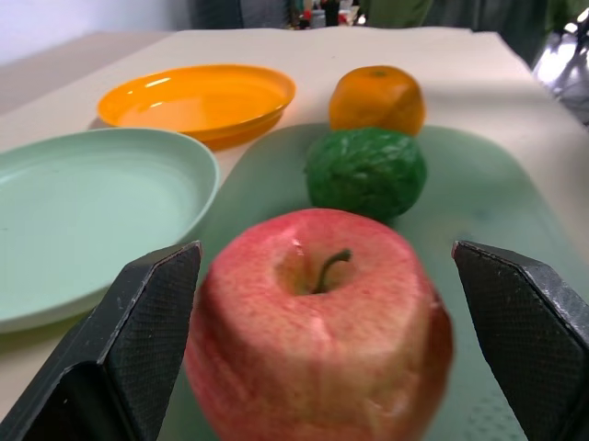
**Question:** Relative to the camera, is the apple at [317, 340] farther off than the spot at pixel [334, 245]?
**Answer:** nope

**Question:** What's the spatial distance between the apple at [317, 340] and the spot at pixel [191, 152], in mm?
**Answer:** That's roughly 210 millimetres.

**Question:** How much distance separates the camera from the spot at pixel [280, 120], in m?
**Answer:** About 0.349 metres.

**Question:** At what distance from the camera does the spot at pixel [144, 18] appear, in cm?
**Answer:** Close to 89.1 centimetres.

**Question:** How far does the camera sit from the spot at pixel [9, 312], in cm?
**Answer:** The depth is 17.0 centimetres.

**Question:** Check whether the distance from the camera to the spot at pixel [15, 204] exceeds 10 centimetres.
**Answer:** yep

